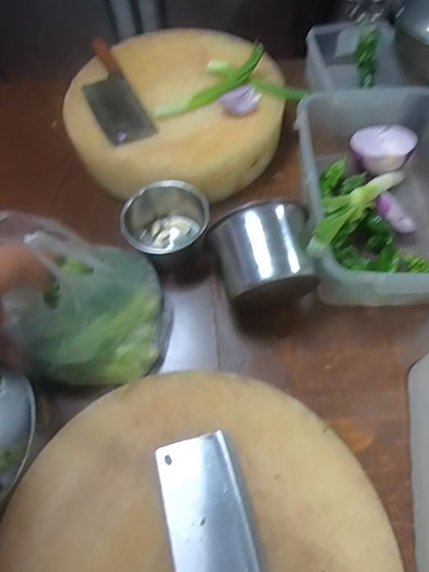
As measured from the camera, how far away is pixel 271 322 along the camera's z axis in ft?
1.85

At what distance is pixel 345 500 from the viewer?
390mm

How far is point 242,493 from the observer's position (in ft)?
1.29

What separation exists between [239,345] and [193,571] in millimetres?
276

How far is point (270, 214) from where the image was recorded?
48.1 centimetres

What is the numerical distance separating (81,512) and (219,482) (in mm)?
150

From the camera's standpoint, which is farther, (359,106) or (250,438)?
(359,106)

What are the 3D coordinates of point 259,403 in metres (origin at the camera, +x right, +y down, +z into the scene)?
(0.053, 0.138, 0.439)

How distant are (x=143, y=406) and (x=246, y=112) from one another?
51.2 centimetres

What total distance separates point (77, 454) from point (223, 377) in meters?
0.18

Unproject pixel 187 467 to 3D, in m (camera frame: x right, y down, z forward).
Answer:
(-0.030, 0.199, 0.408)

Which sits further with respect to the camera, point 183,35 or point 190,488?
point 183,35

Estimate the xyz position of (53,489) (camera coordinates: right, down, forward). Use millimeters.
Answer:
(-174, 220, 403)

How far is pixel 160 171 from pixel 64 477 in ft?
1.47

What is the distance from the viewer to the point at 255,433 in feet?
1.40

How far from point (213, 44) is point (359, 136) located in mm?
338

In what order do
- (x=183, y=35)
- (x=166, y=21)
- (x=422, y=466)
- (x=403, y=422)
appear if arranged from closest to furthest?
1. (x=422, y=466)
2. (x=403, y=422)
3. (x=183, y=35)
4. (x=166, y=21)

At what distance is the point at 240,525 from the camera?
379 mm

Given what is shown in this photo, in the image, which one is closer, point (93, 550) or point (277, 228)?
point (93, 550)

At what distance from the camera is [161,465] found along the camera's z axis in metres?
0.41

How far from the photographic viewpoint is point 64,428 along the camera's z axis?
1.404ft

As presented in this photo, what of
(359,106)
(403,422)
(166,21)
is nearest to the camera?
(403,422)

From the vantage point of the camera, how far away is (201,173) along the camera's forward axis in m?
0.60
